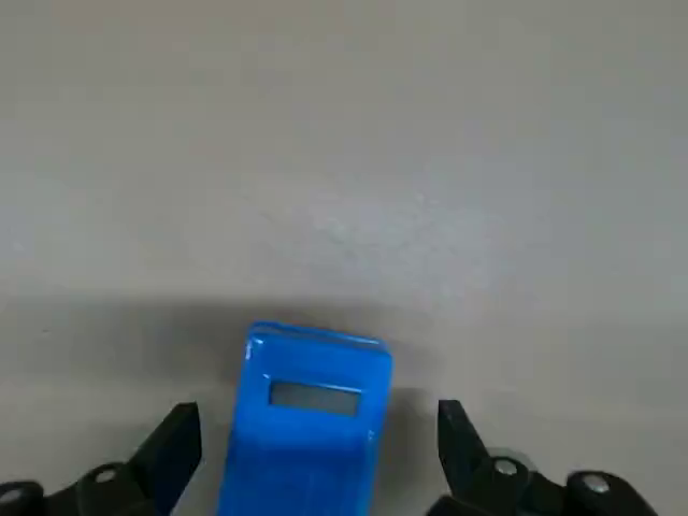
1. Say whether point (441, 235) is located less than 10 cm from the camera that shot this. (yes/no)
no
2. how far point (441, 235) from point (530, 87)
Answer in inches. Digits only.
3.0
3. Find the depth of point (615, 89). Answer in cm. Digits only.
18.3
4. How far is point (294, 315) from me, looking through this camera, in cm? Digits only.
17.2
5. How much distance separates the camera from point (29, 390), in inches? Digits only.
6.6
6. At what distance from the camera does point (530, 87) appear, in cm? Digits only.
18.1
